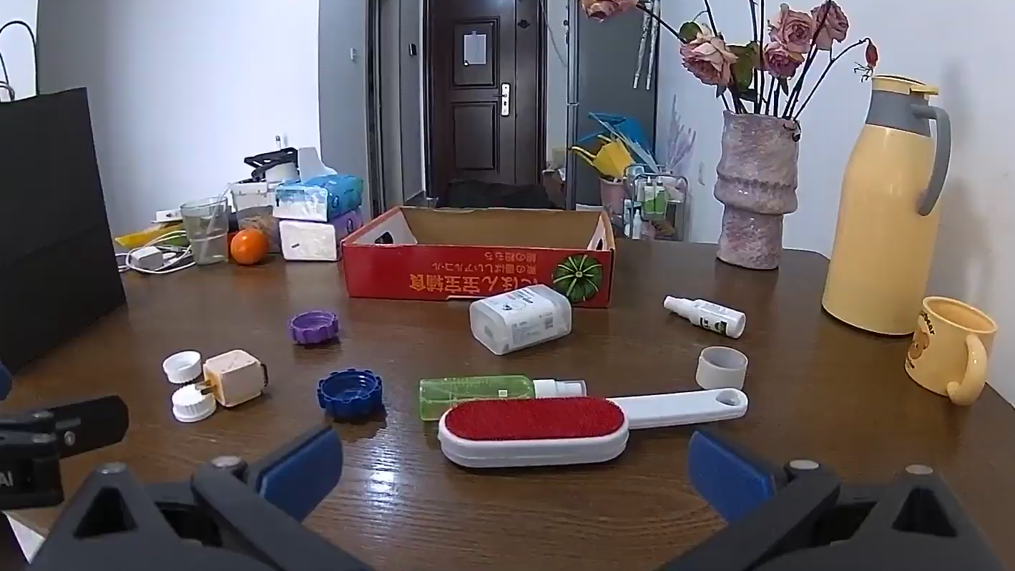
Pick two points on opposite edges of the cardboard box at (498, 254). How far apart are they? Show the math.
Actual span ≈ 32.4 cm
Edge pixels: (343, 249), (613, 259)
Apparent span = √((613 − 343)² + (259 − 249)²) = 270 px
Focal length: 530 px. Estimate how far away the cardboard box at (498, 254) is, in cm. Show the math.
Depth = focal length × actual span ÷ apparent span = 530 × 32.4 ÷ 270 = 63.6 cm
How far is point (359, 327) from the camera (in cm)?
57.1
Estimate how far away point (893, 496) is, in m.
0.067
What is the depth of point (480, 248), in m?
0.612
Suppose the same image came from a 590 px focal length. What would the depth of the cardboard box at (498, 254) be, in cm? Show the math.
Depth = focal length × actual span ÷ apparent span = 590 × 32.4 ÷ 270 = 70.8 cm
